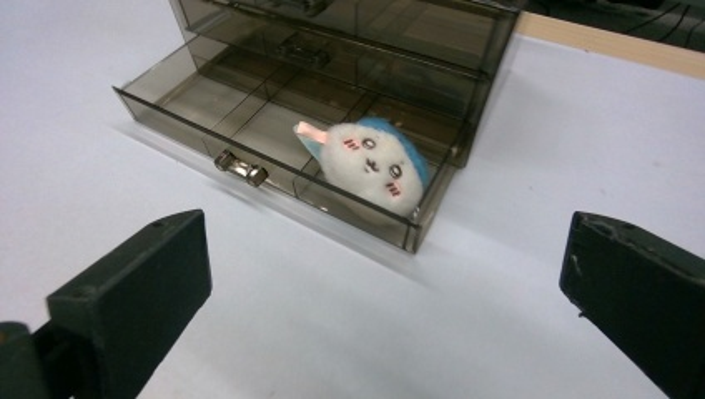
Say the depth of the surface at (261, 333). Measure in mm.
177 mm.

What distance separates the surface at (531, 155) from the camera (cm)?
24.7 cm.

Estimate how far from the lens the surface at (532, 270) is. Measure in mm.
196 mm.

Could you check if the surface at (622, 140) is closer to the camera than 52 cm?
Yes.

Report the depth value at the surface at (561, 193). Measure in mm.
227 mm.

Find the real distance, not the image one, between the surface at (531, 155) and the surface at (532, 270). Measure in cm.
8.9 cm.

